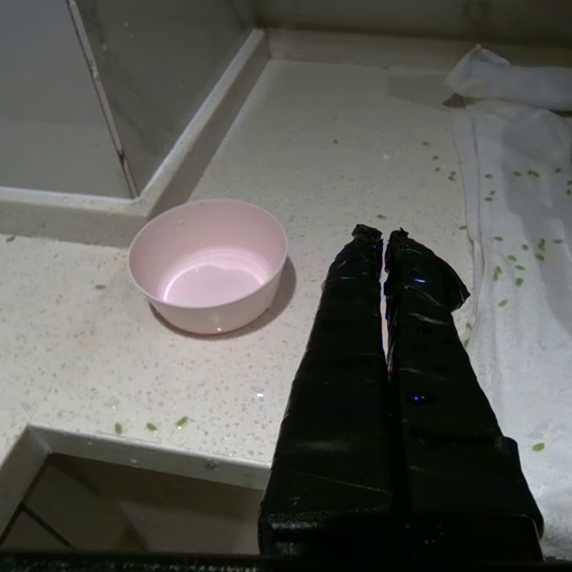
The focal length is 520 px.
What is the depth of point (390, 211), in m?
0.50
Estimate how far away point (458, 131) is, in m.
0.59
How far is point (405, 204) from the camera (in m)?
0.51
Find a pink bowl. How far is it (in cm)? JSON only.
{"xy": [209, 251], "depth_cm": 44.0}
